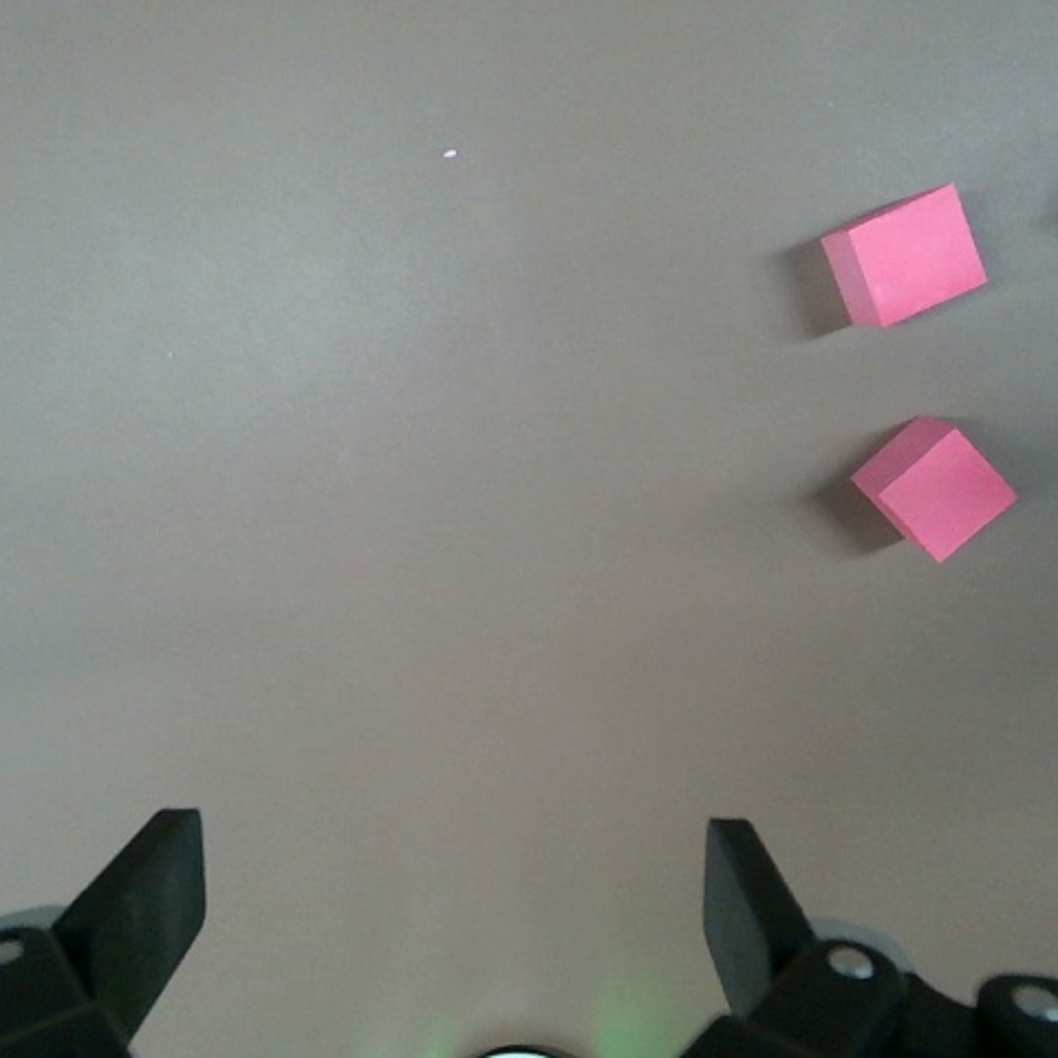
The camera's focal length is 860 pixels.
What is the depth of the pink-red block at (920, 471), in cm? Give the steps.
Real size ~ 7.8 cm
Endpoints: (891, 439), (976, 532)
Size in the image = sqrt((976 - 891)**2 + (532 - 439)**2) = 126 px
Distance = focal length * real size / size in the image = 860 * 7.8 / 126 = 53.2 cm
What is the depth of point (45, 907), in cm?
71.4
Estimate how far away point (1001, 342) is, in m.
0.542
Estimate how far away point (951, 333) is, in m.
0.543
